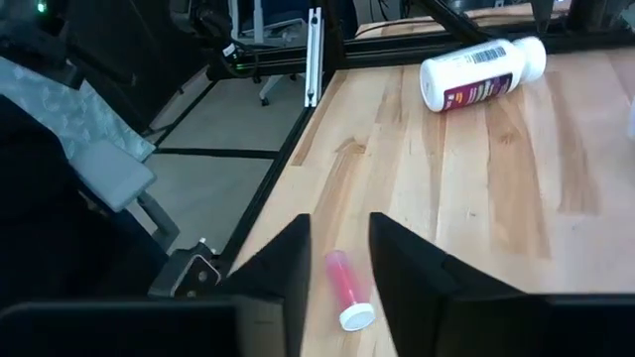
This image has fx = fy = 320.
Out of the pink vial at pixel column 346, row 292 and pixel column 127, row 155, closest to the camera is the pink vial at pixel column 346, row 292.
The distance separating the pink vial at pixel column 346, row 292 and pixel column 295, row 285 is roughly 204 millimeters.
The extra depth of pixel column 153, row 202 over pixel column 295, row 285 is 778 millimeters.
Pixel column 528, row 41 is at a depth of 375 millimeters.
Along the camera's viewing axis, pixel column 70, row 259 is 607 millimeters out.
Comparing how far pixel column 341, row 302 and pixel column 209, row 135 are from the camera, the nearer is pixel column 341, row 302.
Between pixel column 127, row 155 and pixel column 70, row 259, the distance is 223 millimeters.
